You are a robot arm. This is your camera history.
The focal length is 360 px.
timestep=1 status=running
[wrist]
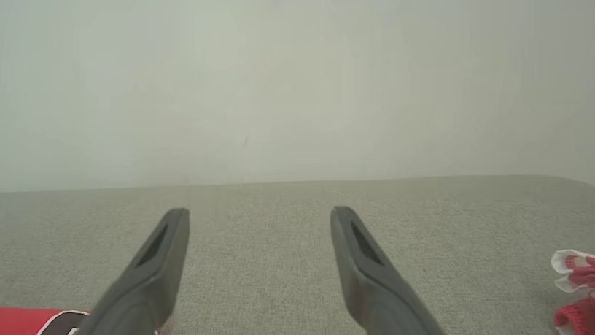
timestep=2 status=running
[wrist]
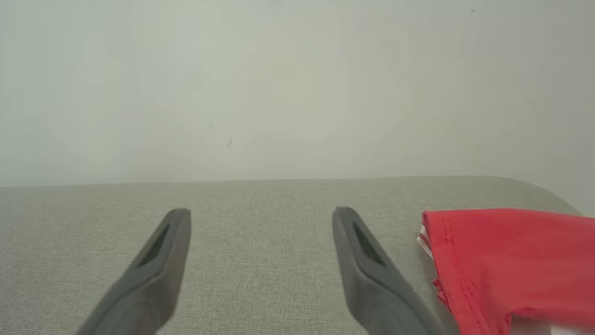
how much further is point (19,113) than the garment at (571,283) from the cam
Approximately 362 mm.

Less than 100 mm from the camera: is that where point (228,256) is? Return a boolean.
False

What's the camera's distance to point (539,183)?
Approximately 654 mm.

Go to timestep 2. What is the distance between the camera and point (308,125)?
Approximately 607 mm.

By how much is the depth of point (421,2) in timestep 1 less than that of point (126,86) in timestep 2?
88 mm.

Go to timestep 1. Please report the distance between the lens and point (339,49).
Approximately 517 mm.

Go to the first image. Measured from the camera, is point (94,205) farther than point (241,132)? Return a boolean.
False

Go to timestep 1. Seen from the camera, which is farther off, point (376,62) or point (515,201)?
Point (376,62).

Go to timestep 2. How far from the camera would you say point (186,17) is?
Approximately 537 mm.

